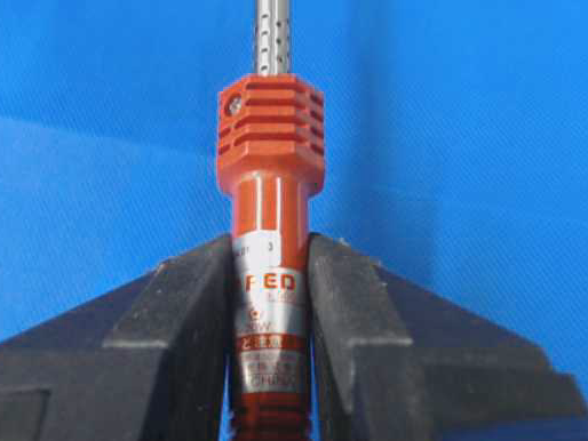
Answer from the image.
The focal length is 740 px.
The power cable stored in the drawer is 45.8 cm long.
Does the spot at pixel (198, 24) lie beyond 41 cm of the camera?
no
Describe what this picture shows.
A gripper's two dark fingers are around the red-orange handle of a soldering iron, which has a perforated metal shaft and a printed label, over a blue fabric-like surface.
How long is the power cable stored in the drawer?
45.8 cm
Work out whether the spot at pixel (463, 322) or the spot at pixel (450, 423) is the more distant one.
the spot at pixel (463, 322)
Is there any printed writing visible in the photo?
Yes, on a label.
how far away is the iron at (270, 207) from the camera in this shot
15.2 cm
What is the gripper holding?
a red-orange soldering iron
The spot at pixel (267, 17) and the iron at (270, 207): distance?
4.3 cm
